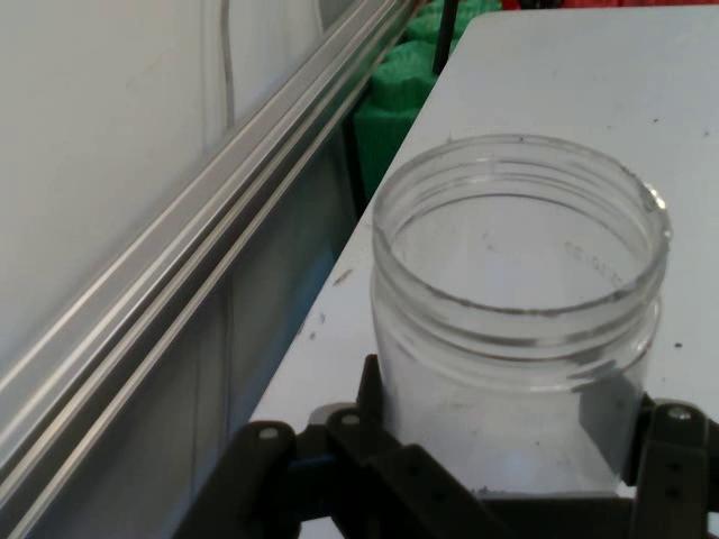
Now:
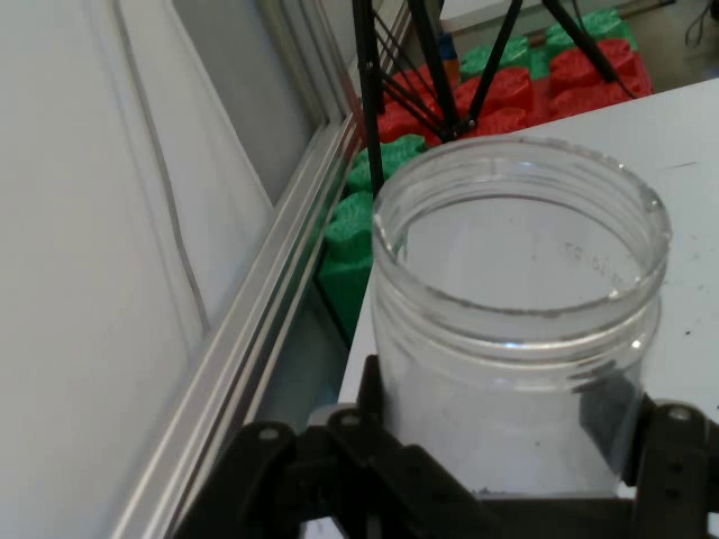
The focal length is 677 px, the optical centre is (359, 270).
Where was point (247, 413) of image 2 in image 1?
[256, 216]
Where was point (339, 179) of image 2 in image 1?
[400, 24]
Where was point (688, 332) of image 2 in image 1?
out of view
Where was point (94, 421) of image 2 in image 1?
[98, 169]
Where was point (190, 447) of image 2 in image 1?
[193, 225]
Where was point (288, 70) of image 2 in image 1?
out of view
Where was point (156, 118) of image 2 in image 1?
out of view
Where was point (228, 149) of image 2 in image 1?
out of view
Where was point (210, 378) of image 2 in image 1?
[226, 170]
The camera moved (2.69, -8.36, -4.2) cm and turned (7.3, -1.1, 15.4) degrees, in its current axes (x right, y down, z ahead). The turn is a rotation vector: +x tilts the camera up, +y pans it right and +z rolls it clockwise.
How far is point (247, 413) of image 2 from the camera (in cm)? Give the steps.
Match in image 1: (256, 216)
Lens distortion: small
Without the rotation = (256, 216) rotated by (-7.3, 1.1, -15.4) degrees = (270, 329)
Parallax in y = 329 - 413 = -84 px
Pixels from centre = 329 - 270 = 59 px
Depth = (focal length * move down - pixels from centre * move ahead) / parallax = (677 * (-8.36) - 59 * (-4.2)) / (-84) = (-5659.72 - (-247.8)) / (-84) = -5411.92 / (-84) = 64.4 cm
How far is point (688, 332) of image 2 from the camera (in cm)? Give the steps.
Match in image 1: out of view, so can't triangulate
Estimated depth ≈ 46.1 cm
